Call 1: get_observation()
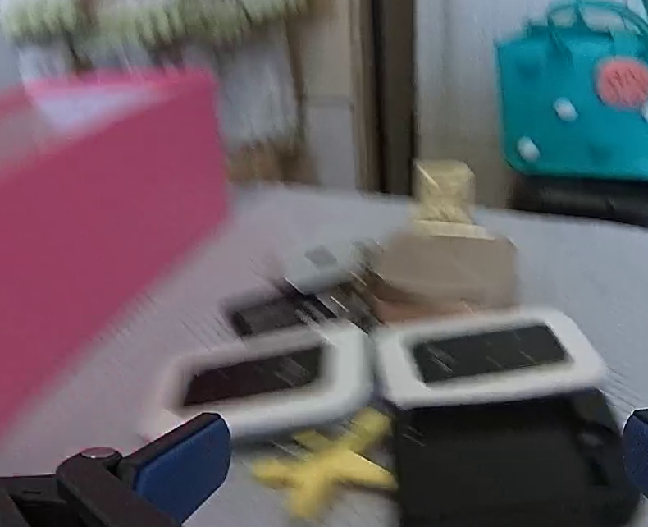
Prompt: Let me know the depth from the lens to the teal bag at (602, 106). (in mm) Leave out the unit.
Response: 747

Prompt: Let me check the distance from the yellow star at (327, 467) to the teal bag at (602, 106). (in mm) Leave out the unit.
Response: 716

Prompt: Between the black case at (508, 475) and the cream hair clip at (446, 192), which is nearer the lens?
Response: black case

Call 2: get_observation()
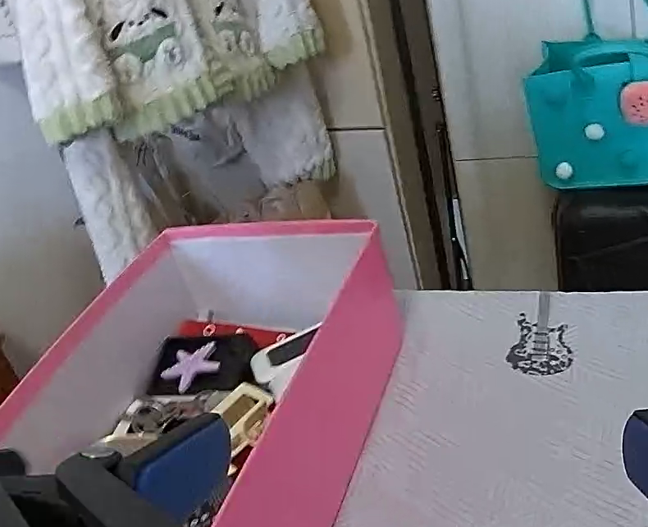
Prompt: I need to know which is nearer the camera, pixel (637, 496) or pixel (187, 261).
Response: pixel (637, 496)

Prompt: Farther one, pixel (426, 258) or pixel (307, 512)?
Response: pixel (426, 258)

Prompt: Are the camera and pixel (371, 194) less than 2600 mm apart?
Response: yep

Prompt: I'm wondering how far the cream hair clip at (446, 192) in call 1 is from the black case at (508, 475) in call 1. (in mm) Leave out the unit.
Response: 207

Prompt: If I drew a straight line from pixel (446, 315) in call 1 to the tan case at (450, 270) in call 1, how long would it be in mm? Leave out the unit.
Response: 27

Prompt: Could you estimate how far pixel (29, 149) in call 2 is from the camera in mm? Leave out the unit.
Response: 1407

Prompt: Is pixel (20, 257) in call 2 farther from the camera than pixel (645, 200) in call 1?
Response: yep

